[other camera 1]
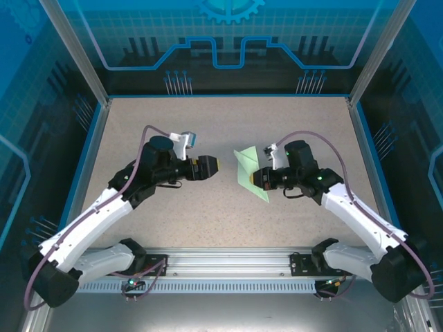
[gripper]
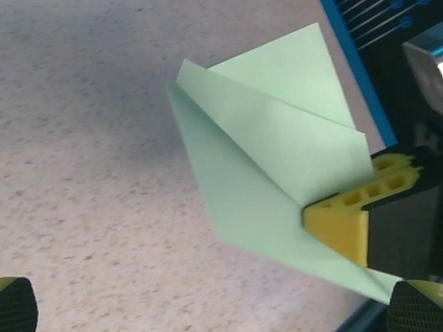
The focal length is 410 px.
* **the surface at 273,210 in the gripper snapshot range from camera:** 24 cm
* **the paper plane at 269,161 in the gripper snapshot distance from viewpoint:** 22 cm
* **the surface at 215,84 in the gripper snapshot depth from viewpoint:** 20 cm
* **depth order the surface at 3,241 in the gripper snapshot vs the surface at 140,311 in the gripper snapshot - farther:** the surface at 140,311 in the gripper snapshot
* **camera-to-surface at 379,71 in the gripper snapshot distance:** 75 cm
